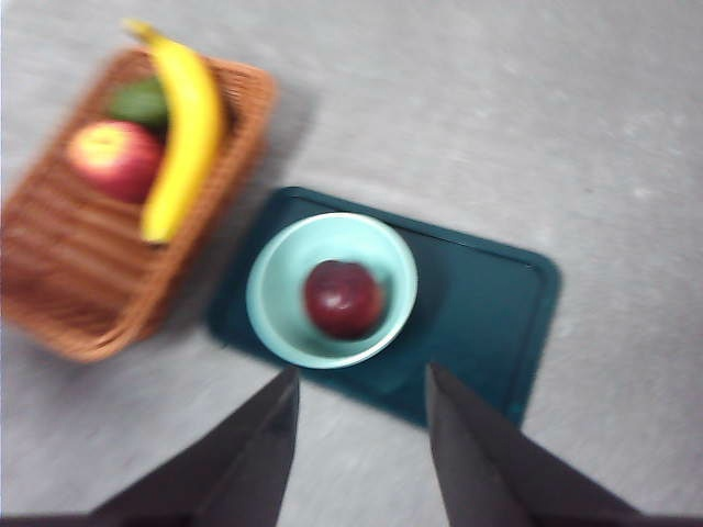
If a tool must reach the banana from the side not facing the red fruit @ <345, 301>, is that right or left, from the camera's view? Left
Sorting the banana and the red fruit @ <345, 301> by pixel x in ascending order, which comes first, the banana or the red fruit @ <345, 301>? The banana
